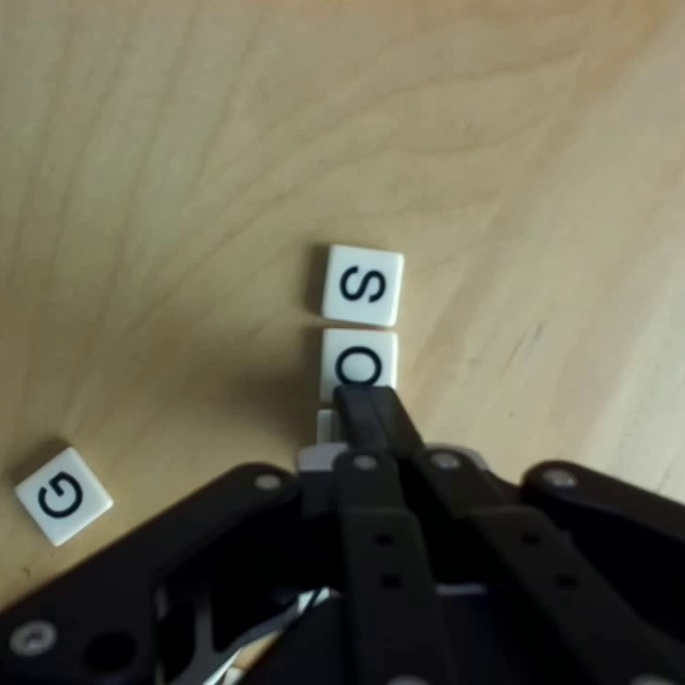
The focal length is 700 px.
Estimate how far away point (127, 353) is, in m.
0.180
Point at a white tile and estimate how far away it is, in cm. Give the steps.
Position in the image: (63, 496)
Edges: (34, 519), (93, 474)
Span in pixels = √((93 − 34)² + (519 − 474)²) = 74 px
Physical span ≈ 1.9 cm
Depth = focal length × physical span ÷ span in pixels = 700 × 1.9 ÷ 74 = 18.0 cm
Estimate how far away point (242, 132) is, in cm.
17.8
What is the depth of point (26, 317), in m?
0.180
